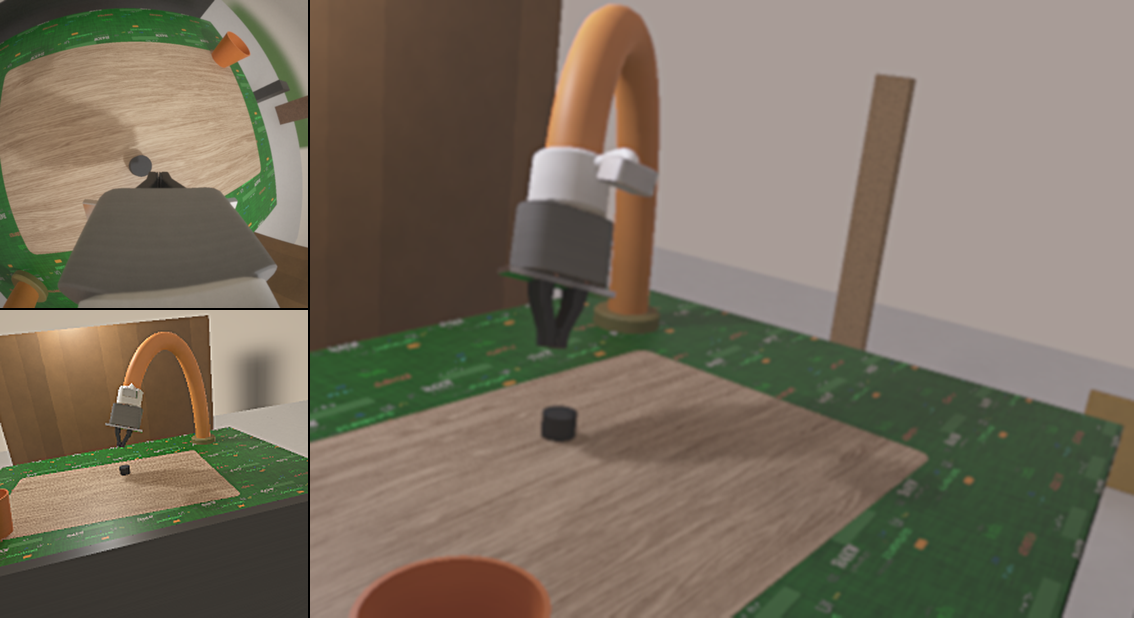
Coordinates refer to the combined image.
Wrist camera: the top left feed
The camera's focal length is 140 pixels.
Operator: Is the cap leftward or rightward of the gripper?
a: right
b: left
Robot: b
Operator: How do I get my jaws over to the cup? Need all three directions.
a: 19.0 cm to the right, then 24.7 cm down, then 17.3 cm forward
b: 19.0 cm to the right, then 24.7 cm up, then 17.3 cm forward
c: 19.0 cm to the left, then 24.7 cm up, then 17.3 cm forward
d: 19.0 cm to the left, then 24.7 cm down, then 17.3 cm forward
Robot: b
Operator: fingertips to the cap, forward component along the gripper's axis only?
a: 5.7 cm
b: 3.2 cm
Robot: a
